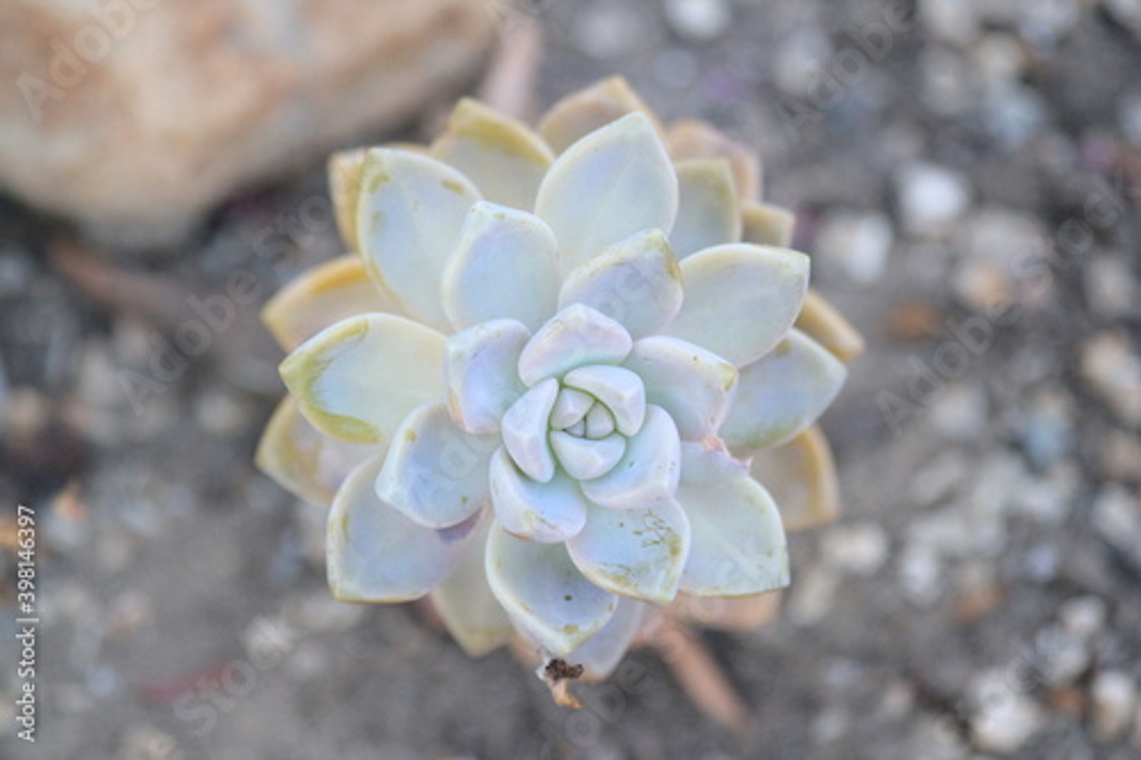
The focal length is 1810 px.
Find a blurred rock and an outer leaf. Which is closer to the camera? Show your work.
Blurred rock: at (1002, 715), depth ~ 38.2 cm
Outer leaf: at (411, 227), depth ~ 28.5 cm
Compare the depths: 28.5 < 38.2
Closer to the camera: outer leaf
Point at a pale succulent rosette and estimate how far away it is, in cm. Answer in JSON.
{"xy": [555, 377], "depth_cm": 27.0}
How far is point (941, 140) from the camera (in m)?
0.405
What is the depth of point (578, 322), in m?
0.263
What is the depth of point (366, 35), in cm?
36.8
